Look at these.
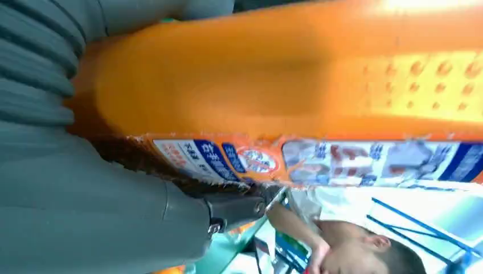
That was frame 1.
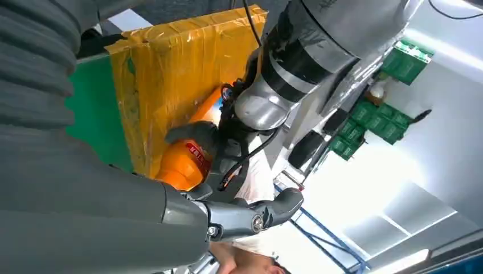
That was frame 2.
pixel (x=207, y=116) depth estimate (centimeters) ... 51
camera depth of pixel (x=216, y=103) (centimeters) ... 51
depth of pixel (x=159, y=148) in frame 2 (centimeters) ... 52
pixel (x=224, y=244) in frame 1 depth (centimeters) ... 74
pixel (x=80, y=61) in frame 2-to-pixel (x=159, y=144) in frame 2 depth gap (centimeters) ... 22
